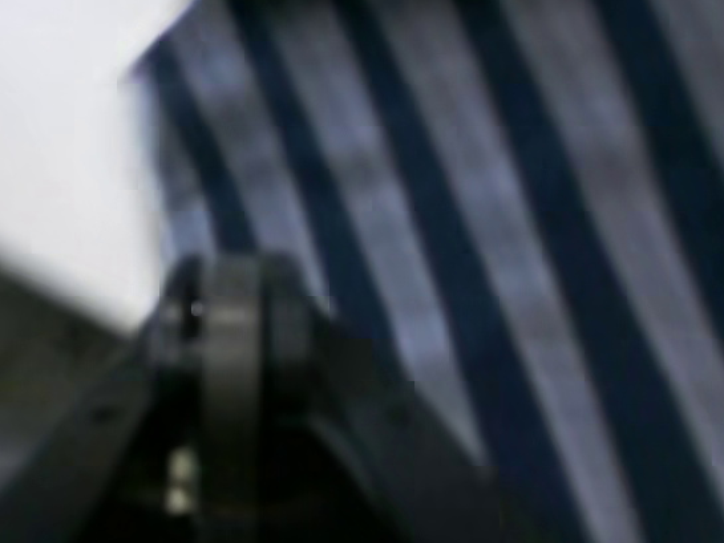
Operator: How much more remote from the camera is the spot at pixel 343,92 than the spot at pixel 674,537? No need to be exact. Say it as you would aloud.
Robot: thirty-seven millimetres
Operator: Quick one: depth of the spot at pixel 562,454? No need to be exact. Say it as you would aloud.
Robot: one hundred seventy-six millimetres
Operator: Is the striped shirt seen at 590,205 less than 90 millimetres out from the lens? Return a boolean.
Robot: false
Operator: What's the depth of the spot at pixel 242,205 in this frame? No need to be exact. Say it as you would aloud.
Robot: two hundred eight millimetres
Operator: Please tell me the depth of the spot at pixel 538,136 as seen from the camera. No need to be exact. Say it as you would aloud.
Robot: one hundred ninety-one millimetres
Operator: Depth to the spot at pixel 683,282, please. No need to be exact. Say it as you would aloud.
Robot: one hundred seventy-seven millimetres
